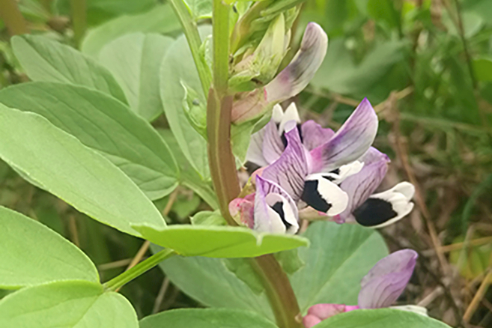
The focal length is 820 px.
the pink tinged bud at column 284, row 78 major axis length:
2.9 centimetres
